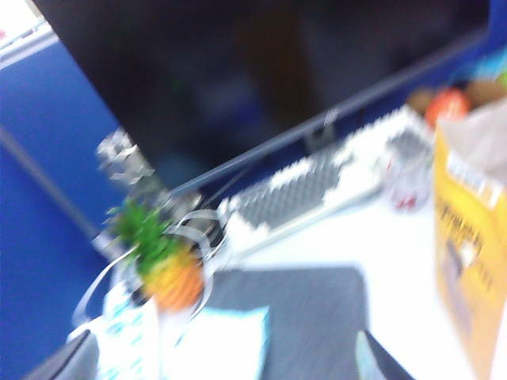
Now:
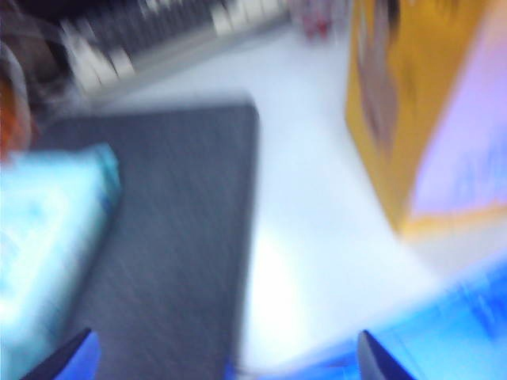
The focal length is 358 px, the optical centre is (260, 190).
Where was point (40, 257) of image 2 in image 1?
out of view
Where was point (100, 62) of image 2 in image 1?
[245, 228]
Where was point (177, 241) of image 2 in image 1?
out of view
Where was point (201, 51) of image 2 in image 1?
[314, 215]
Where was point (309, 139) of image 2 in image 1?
[406, 297]
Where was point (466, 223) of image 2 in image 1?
out of view
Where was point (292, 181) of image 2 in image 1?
[396, 334]
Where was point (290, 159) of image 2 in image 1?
[393, 314]
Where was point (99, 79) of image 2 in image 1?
[244, 240]
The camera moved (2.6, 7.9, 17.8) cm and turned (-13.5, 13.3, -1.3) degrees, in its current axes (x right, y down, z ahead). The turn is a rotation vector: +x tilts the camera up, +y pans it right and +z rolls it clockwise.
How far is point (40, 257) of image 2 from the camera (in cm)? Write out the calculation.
Same point in image 1: out of view, so can't triangulate
Depth ≈ 27.7 cm
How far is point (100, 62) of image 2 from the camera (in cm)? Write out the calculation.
Same point in image 1: (245, 228)
Lens distortion: small
Without the rotation = (245, 228) rotated by (13.5, -13.3, 1.3) degrees = (159, 141)
Shift in y = 141 − 62 = 79 px
Pixels from centre = 141 − 190 = -49 px
Depth = (focal length × move down − pixels from centre × move ahead) ÷ shift = (358 × 7.9 − (-49) × 17.8) ÷ 79 = (2828.2 − (-872.2)) ÷ 79 = 3700.4 ÷ 79 = 46.8 cm
